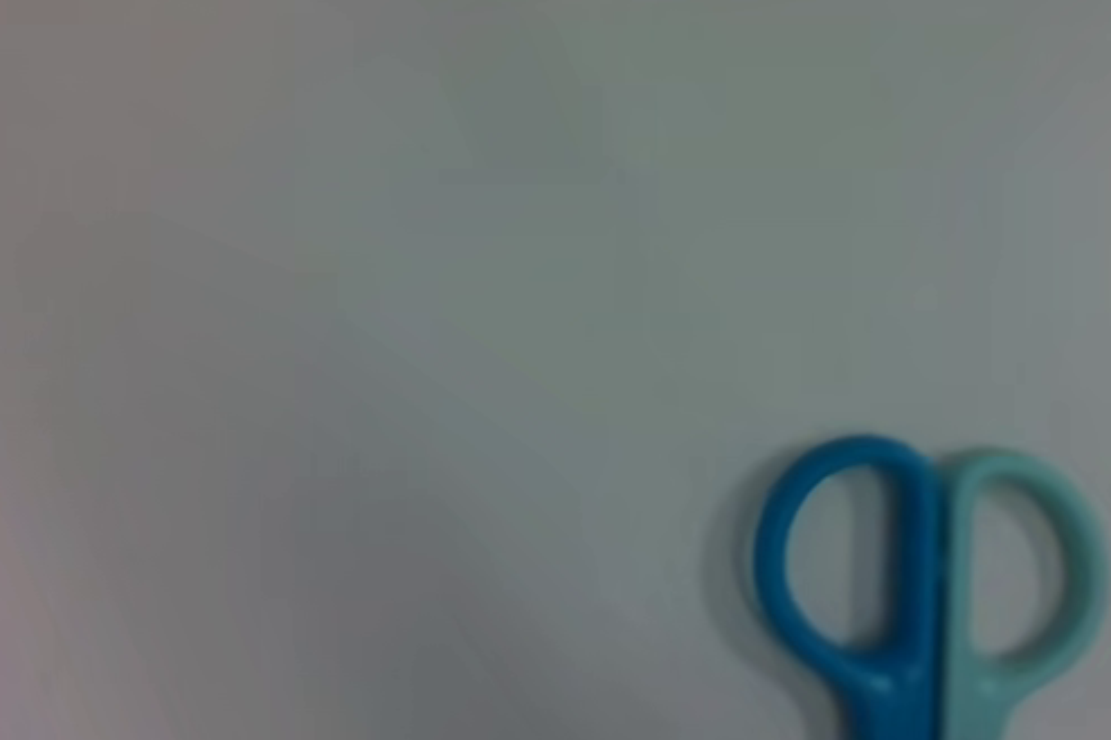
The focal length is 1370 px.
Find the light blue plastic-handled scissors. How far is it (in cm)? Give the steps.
Pixel: (929, 702)
Edge pixels: (774, 626), (1098, 626)
Size in pixels = 1098 - 774 = 324 px
Physical size ≈ 4.9 cm
Depth = focal length × physical size / size in pixels = 1370 × 4.9 / 324 = 20.7 cm
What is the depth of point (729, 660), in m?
0.20
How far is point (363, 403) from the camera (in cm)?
19.7
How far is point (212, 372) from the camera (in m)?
0.20
